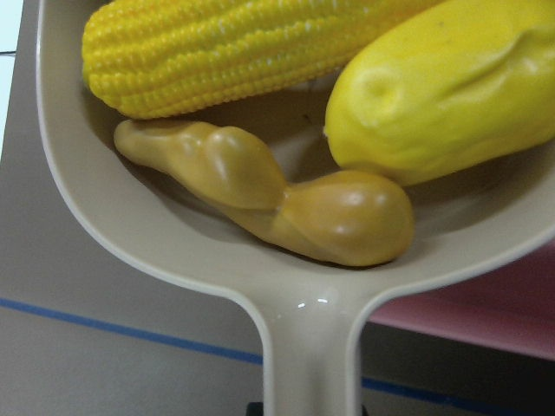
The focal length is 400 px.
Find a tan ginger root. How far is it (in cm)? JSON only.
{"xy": [277, 199], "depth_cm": 14.5}
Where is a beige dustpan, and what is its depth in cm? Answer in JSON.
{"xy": [155, 250], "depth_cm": 14.0}
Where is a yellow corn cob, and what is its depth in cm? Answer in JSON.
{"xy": [244, 48], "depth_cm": 13.7}
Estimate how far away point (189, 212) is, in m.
0.169
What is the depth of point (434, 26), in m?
0.120
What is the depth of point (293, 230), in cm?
14.1
